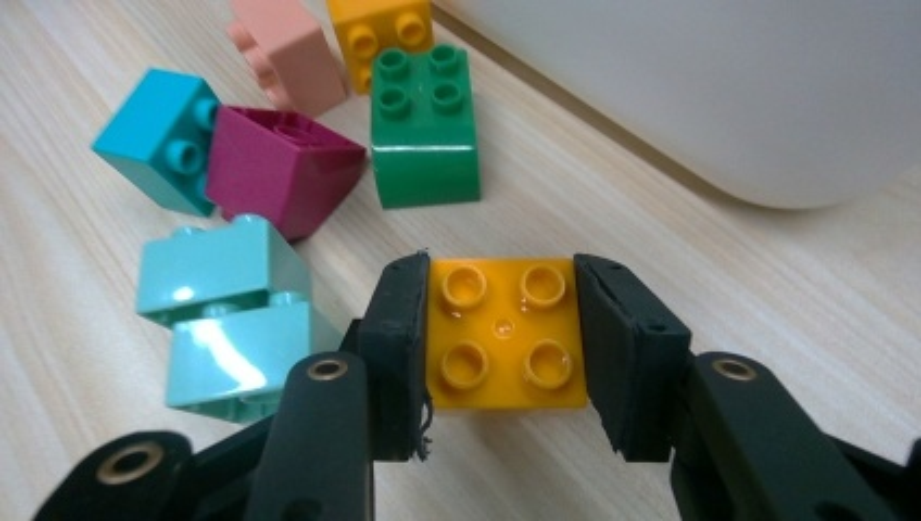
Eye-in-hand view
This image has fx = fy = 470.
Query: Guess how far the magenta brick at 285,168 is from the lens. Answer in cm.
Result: about 12.7 cm
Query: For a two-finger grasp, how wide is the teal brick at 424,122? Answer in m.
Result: about 0.030 m
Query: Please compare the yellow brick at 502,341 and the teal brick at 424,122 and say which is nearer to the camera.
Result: the yellow brick
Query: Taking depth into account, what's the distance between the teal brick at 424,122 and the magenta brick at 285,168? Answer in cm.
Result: about 4.2 cm
